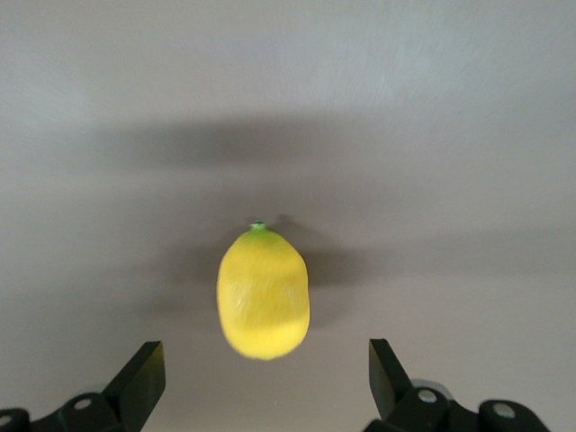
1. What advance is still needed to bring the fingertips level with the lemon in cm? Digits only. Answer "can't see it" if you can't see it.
5.0
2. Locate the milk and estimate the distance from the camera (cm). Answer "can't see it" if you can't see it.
can't see it
